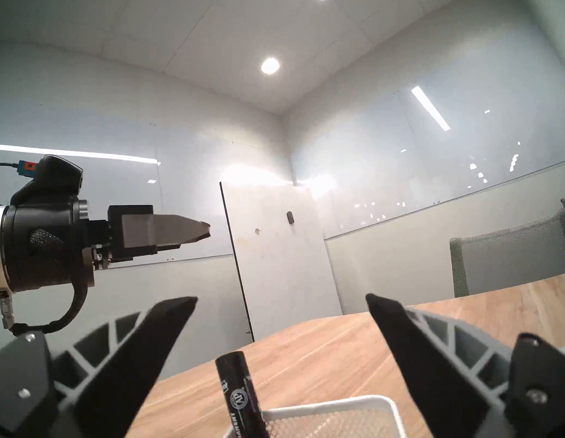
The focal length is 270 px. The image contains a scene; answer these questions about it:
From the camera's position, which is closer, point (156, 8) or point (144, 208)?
point (144, 208)

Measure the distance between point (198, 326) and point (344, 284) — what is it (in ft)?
5.548

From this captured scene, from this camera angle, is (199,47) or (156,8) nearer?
(156,8)

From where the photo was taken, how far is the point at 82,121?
5.838 feet

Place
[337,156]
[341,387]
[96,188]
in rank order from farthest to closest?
[337,156], [96,188], [341,387]

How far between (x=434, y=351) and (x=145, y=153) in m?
2.401

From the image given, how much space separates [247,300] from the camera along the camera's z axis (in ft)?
6.709

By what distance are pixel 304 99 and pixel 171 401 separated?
347.2cm

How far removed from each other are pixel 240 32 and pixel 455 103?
2013 millimetres

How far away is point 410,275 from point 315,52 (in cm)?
244.0

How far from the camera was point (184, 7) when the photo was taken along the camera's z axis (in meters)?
1.851

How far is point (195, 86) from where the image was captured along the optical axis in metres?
2.705

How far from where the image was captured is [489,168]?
6.593 ft

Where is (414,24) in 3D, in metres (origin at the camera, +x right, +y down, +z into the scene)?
(1.331, -1.968, 2.385)

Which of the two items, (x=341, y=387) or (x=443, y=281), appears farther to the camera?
(x=443, y=281)

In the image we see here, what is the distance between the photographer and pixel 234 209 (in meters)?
2.226

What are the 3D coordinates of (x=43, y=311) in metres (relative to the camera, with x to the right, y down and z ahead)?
(-1.407, 0.537, 1.294)

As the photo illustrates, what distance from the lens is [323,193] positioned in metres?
3.149

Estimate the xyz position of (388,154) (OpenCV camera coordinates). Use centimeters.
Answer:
(106.5, -65.5, 262.1)

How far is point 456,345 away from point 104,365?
9.9 cm

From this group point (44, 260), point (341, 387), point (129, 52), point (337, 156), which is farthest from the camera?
point (337, 156)

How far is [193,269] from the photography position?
2.087m

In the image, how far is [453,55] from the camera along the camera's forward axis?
2159mm
